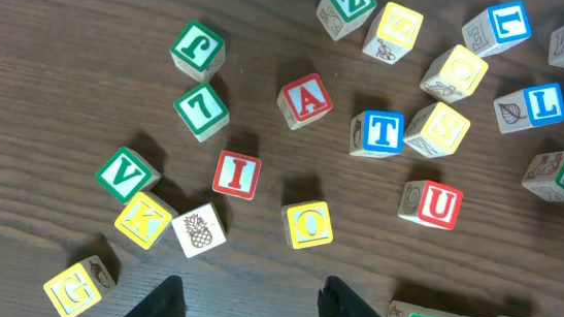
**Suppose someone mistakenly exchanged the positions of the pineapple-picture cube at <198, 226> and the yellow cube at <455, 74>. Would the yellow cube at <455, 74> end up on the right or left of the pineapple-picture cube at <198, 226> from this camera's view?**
left

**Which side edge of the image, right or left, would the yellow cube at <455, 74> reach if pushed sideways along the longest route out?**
left

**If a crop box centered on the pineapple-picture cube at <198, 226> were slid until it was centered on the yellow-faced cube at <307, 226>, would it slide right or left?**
right

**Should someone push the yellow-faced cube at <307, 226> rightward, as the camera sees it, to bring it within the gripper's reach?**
no

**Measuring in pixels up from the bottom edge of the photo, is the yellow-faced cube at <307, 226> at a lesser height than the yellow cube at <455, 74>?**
yes

